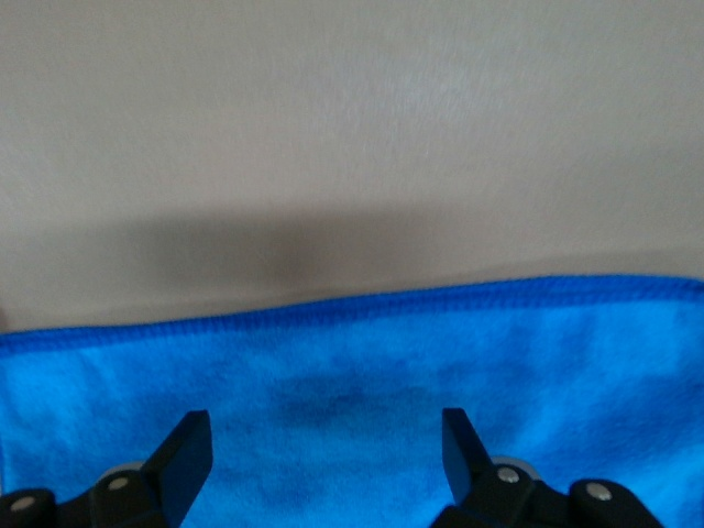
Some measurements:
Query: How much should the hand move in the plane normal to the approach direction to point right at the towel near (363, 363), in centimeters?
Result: right by 1.4, up by 2.0
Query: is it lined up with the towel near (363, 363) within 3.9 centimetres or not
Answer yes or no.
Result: yes
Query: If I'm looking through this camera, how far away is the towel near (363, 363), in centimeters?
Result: 16.9
